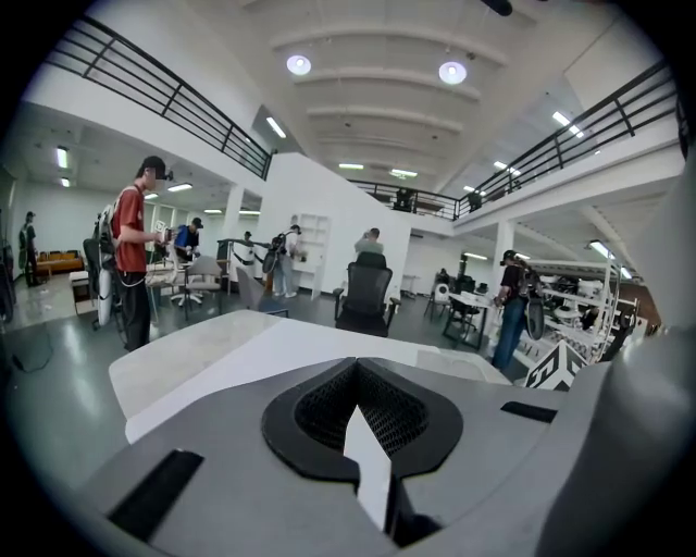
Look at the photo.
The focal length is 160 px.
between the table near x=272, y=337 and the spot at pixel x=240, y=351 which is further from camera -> table near x=272, y=337
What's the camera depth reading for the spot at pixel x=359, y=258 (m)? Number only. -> 1.79
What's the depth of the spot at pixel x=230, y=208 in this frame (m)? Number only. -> 3.00
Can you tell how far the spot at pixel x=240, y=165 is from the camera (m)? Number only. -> 2.74
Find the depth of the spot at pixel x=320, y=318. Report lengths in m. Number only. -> 2.43
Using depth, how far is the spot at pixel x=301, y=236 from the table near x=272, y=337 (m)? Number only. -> 3.32
